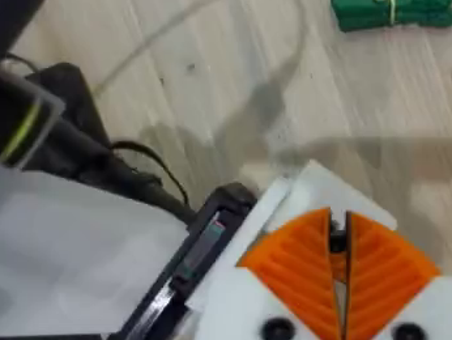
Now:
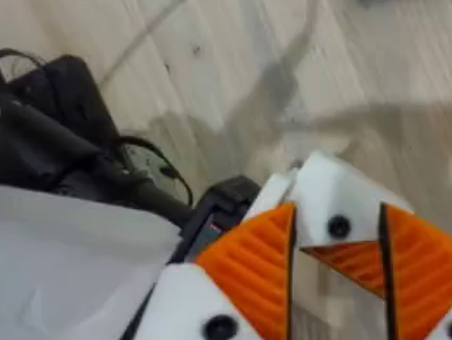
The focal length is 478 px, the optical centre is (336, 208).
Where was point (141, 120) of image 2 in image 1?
[132, 129]
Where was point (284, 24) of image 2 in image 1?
[276, 49]
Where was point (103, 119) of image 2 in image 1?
[96, 125]
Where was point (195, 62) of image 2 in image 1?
[189, 78]
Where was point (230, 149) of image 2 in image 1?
[217, 162]
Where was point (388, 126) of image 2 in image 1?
[367, 148]
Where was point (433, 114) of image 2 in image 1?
[408, 140]
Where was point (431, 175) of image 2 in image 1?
[405, 196]
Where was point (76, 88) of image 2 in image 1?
[71, 94]
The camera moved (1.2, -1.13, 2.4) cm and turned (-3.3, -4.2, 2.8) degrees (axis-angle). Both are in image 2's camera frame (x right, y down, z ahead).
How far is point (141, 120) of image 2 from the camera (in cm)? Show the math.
In image 1: (132, 129)
Lens distortion: small
Corrected for the turn = (132, 129) rotated by (3.3, 4.2, -2.8) degrees = (166, 112)
Shift in x = 166 − 141 = 25 px
Pixels from centre = 166 − 336 = -170 px
Depth = (focal length × move right − pixels from centre × move ahead) ÷ shift = (478 × 1.2 − (-170) × 2.4) ÷ 25 = (573.6 − (-408)) ÷ 25 = 981.6 ÷ 25 = 39.3 cm
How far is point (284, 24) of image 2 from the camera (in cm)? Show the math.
In image 1: (276, 49)
Lens distortion: small
Corrected for the turn = (276, 49) rotated by (3.3, 4.2, -2.8) degrees = (302, 21)
Shift in x = 302 − 284 = 18 px
Pixels from centre = 302 − 336 = -34 px
Depth = (focal length × move right − pixels from centre × move ahead) ÷ shift = (478 × 1.2 − (-34) × 2.4) ÷ 18 = (573.6 − (-81.6)) ÷ 18 = 655.2 ÷ 18 = 36.4 cm
